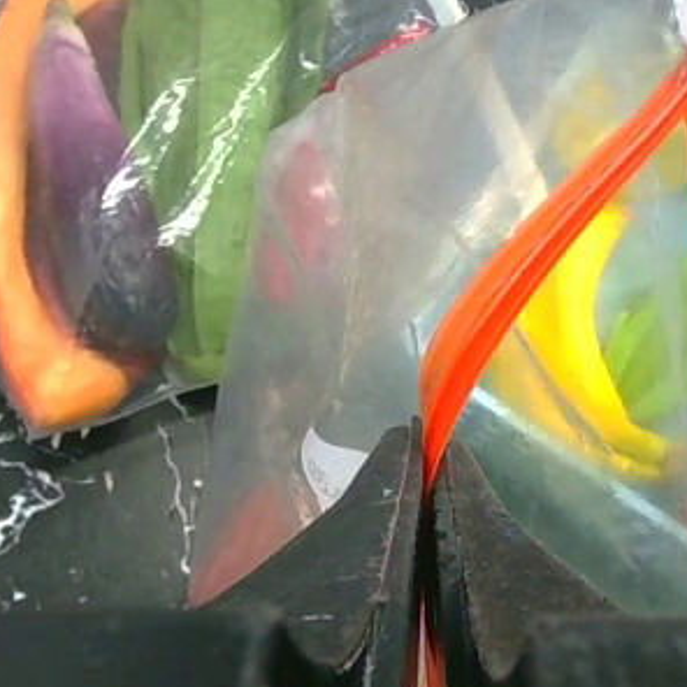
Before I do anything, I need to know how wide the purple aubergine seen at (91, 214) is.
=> 4.5 centimetres.
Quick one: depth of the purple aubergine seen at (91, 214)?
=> 35.8 centimetres.
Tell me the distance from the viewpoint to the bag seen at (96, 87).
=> 38.1 centimetres.
